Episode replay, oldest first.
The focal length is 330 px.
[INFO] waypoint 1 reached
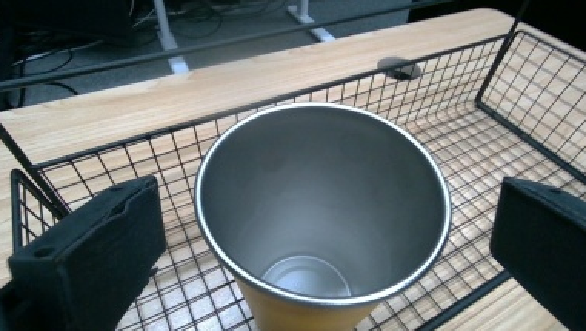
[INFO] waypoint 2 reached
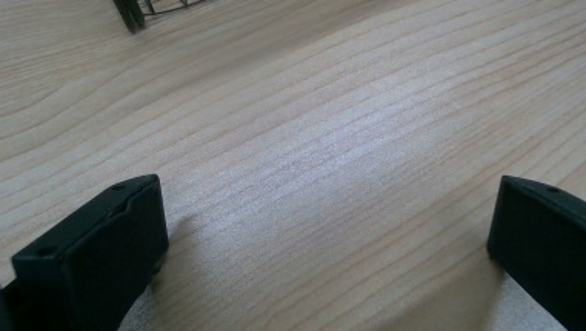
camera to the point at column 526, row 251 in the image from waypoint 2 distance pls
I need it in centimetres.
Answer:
About 7.5 cm.
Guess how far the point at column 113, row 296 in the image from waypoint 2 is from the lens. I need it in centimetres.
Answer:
The camera is 6.4 cm from the point at column 113, row 296 in the image from waypoint 2.
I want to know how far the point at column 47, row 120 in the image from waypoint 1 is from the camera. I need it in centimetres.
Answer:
Its depth is about 29.1 cm.
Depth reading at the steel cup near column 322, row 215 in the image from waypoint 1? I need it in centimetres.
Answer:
18.4 cm from the camera.
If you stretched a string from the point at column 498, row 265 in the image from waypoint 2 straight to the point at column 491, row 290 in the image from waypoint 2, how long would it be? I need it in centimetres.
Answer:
Roughly 0.8 cm.
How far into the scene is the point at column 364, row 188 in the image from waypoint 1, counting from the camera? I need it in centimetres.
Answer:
16.0 cm from the camera.
